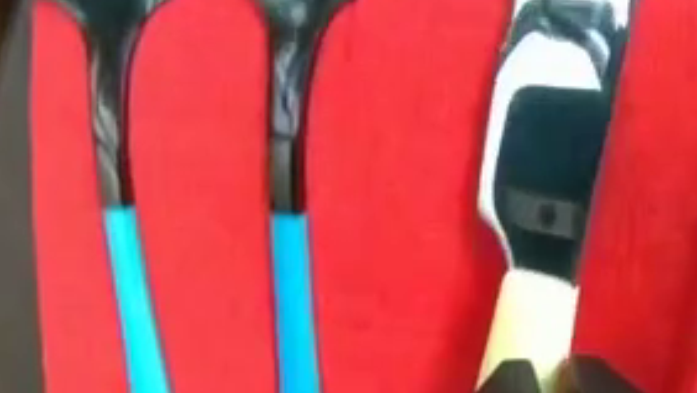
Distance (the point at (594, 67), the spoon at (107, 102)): 7.8 centimetres
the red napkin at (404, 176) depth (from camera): 12.2 centimetres
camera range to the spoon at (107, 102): 13.7 centimetres
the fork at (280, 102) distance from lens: 12.6 centimetres
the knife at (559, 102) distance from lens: 11.0 centimetres
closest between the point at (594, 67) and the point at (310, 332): the point at (594, 67)
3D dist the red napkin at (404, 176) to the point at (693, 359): 5.1 centimetres
